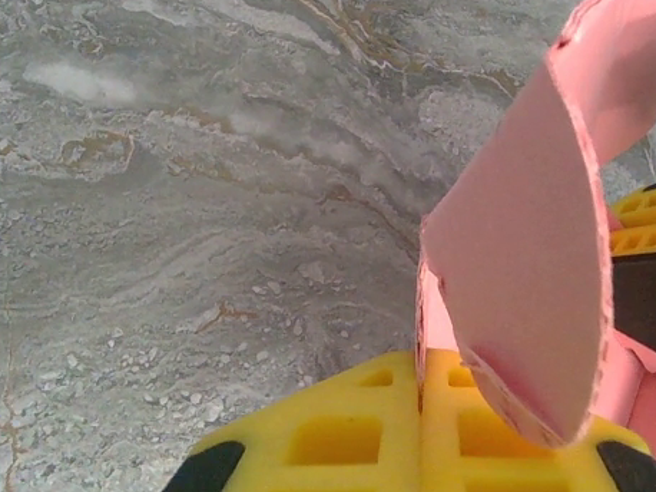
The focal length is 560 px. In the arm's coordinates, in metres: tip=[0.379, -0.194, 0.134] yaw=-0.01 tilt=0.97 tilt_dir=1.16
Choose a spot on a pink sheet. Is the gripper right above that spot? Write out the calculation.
Pink sheet: pixel (514, 273)
Spot straight below the gripper: (245, 402)
Offset right in the picture: about -0.008 m (measured in the arm's xy plane; from this camera angle, the point appears right of the landing spot)
Offset up in the picture: about 0.010 m
Picture right, in the arm's axes = (cos(yaw), sin(yaw)) = (cos(-0.01), sin(-0.01)) = (1.000, -0.010)
Picture up, in the arm's axes = (-sin(yaw), cos(yaw)) = (0.010, 1.000)
Move = offset right * picture right + offset up * picture up = -0.008 * (1.000, -0.010) + 0.010 * (0.010, 1.000) = (-0.008, 0.010) m
New position = tip + move = (0.379, -0.194) + (-0.008, 0.010) = (0.371, -0.184) m
Length of the move = sqrt((-0.008)^2 + 0.010^2) = 0.013 m
Lined up (within 0.02 m)? 0.013 < 0.02, so yes
